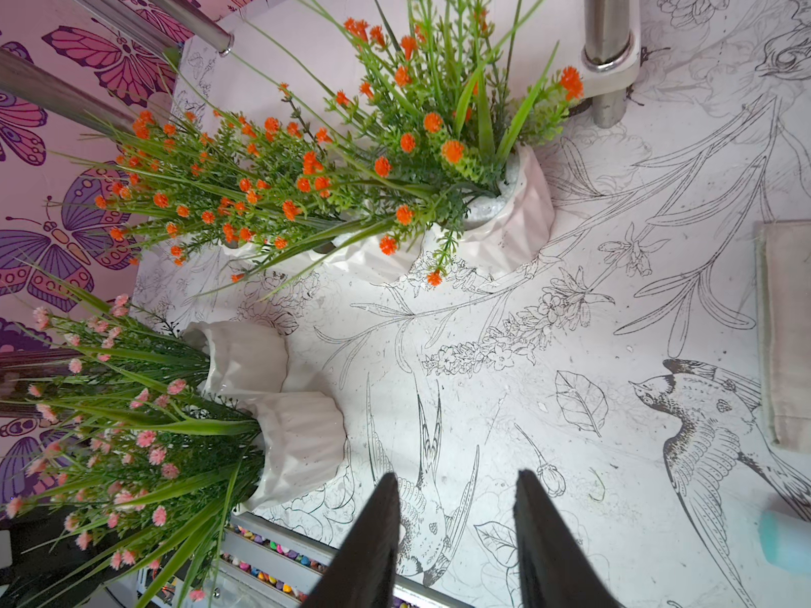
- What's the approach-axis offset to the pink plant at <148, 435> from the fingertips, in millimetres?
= 88
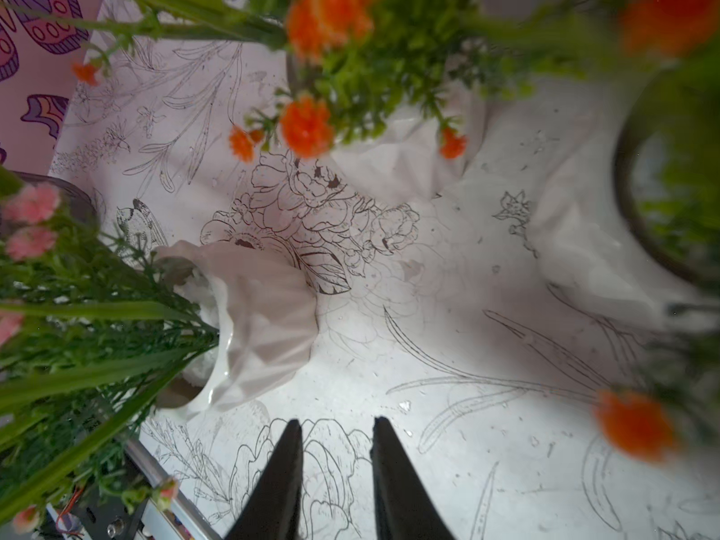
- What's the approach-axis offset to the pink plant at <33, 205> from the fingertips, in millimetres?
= 13
